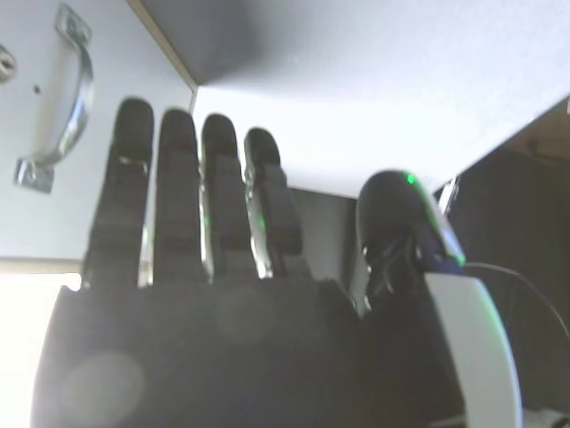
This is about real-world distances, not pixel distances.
Say how far the spot at pixel column 38, row 76 is from the spot at pixel column 36, row 98.
Answer: about 1.5 cm
Can you tell how far the spot at pixel column 38, row 76 is from the camera?
Answer: about 22.9 cm
What's the depth to the spot at pixel column 82, row 96?
Answer: about 24.3 cm
How far is the spot at pixel column 316, row 242 to the spot at pixel column 403, row 79?
Answer: about 52.4 cm
Estimate the distance from the camera to the spot at pixel column 358, row 48.
Answer: about 36.1 cm
